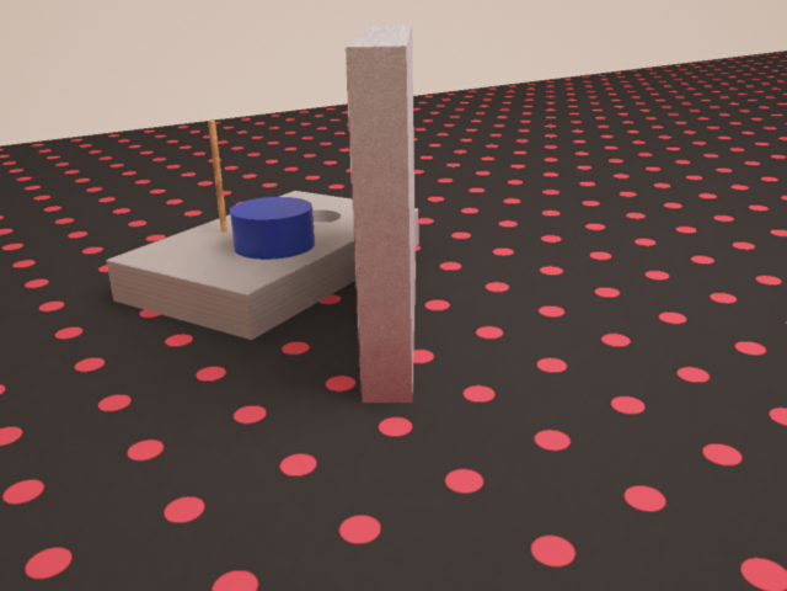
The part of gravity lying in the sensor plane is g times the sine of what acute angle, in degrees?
approx. 67°

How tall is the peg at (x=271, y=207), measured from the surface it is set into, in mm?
approx. 23 mm

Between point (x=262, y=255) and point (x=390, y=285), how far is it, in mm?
approx. 140 mm

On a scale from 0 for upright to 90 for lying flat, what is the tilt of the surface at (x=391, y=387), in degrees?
approx. 0°

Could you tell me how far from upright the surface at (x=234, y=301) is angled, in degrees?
approx. 0°

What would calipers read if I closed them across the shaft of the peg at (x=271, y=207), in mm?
approx. 48 mm

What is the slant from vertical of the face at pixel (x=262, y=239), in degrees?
approx. 0°

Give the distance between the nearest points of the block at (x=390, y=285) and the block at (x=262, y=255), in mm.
approx. 6 mm

